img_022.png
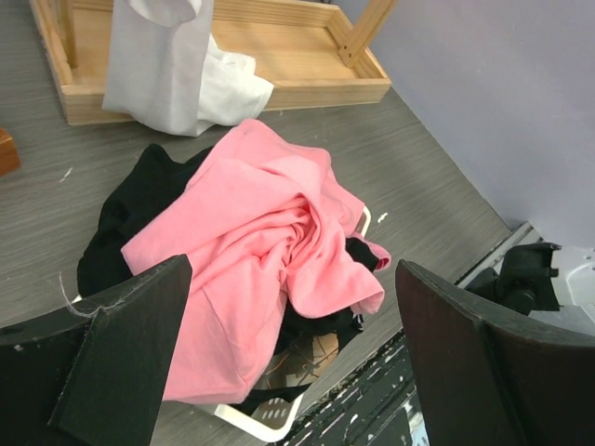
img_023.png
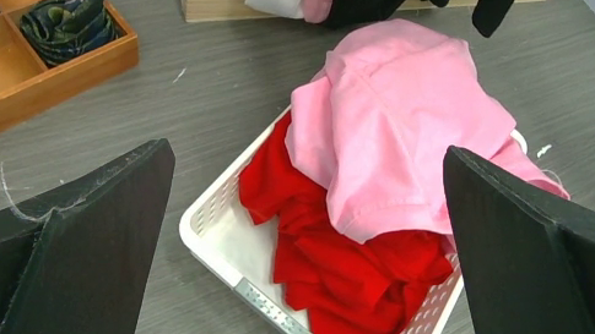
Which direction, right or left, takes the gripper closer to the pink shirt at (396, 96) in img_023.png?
Right

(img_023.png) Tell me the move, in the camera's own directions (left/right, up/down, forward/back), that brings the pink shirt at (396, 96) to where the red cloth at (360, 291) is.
2 centimetres to the left, 16 centimetres down and 2 centimetres forward

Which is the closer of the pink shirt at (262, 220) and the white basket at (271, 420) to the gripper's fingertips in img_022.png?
The pink shirt

